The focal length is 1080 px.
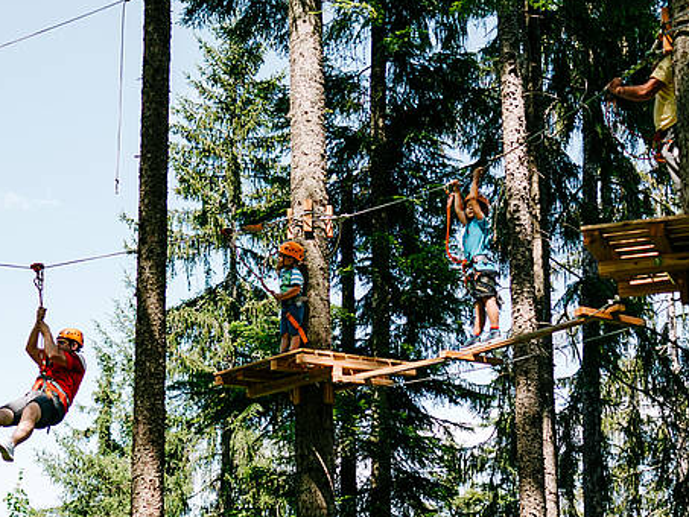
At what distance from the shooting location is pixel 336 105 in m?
16.3

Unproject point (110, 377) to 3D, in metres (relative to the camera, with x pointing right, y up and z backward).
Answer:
(-4.47, -2.27, -20.25)

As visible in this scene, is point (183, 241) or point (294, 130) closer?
point (294, 130)

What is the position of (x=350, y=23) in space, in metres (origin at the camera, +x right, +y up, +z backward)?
(0.07, 3.46, -16.04)

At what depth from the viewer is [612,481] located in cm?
1882

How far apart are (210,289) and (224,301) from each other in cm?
34

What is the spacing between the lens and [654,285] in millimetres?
7525

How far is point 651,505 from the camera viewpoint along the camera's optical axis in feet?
59.7

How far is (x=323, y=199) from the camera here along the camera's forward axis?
31.2ft

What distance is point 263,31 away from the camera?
14.8m

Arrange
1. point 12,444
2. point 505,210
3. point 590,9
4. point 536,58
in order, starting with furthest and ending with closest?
1. point 536,58
2. point 505,210
3. point 590,9
4. point 12,444

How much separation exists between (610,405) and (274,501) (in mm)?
7003

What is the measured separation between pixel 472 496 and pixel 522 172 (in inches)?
226

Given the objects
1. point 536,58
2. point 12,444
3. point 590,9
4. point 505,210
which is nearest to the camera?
point 12,444

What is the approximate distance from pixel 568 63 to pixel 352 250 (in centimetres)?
414

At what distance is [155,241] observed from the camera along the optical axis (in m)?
8.74

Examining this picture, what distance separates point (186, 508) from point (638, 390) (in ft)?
26.2

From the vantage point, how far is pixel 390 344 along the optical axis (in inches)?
610

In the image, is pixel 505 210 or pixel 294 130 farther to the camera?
pixel 505 210

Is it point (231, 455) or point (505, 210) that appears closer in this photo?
point (505, 210)

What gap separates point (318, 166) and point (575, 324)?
261 cm

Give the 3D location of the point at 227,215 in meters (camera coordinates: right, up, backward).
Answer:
(-1.92, 0.70, -17.51)

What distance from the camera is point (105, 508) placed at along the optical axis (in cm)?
1981
